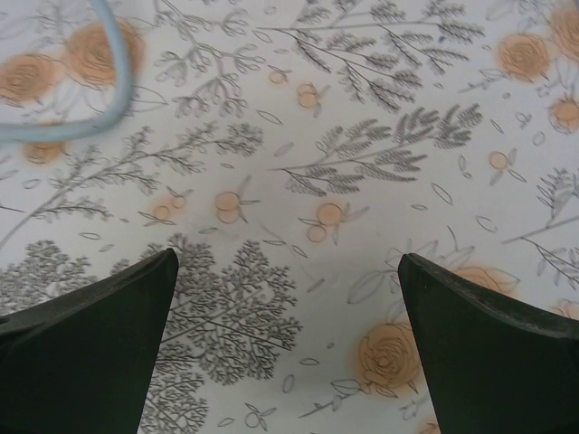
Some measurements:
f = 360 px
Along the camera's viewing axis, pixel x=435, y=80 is 0.186 metres out.
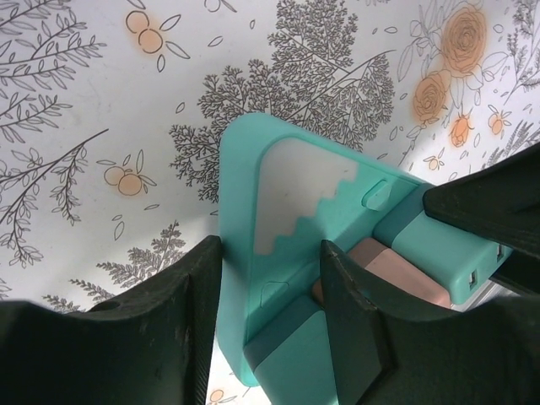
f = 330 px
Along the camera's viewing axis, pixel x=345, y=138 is 0.188 metres out.
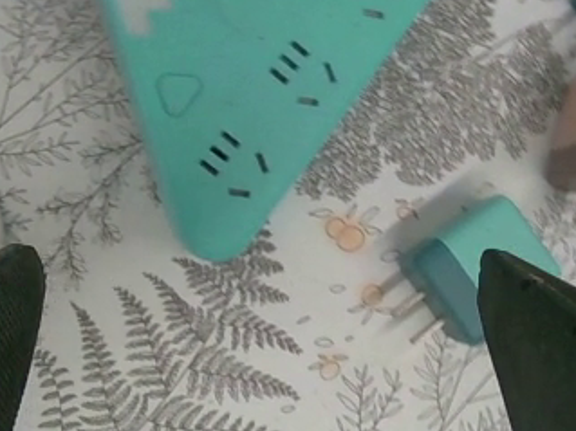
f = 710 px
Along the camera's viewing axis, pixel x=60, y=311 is 0.276 metres out.
